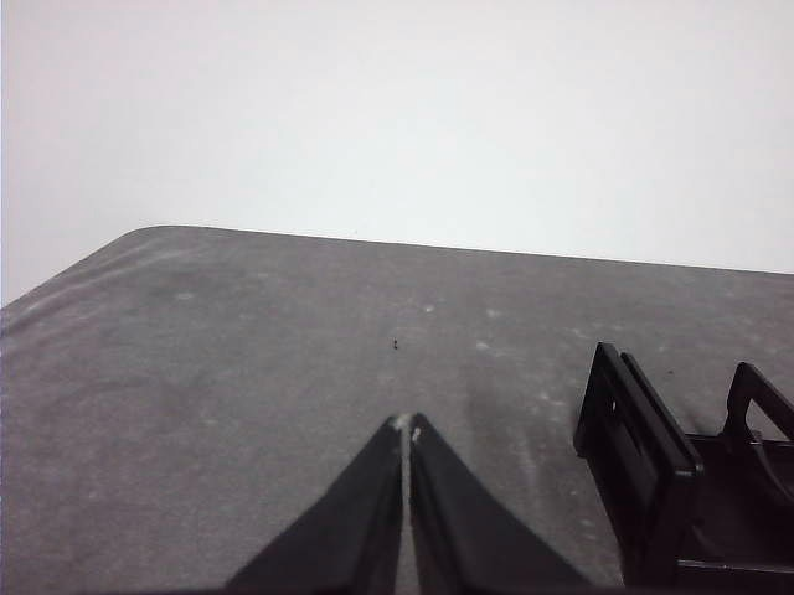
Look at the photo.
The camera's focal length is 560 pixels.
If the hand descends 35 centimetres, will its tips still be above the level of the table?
No.
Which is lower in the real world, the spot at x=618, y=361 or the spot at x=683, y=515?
The spot at x=683, y=515.
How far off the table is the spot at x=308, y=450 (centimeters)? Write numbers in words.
Zero centimetres.
